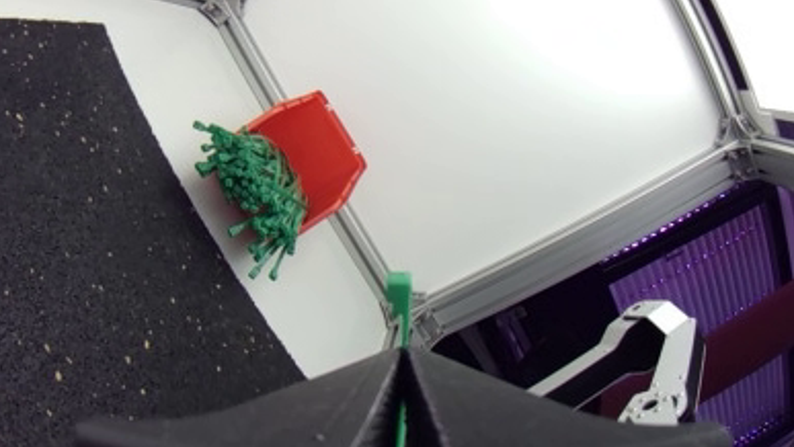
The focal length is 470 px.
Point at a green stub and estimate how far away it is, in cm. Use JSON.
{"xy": [245, 163], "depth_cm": 43.2}
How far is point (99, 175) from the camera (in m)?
0.34
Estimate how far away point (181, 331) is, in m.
0.36
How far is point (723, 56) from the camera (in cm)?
65.4
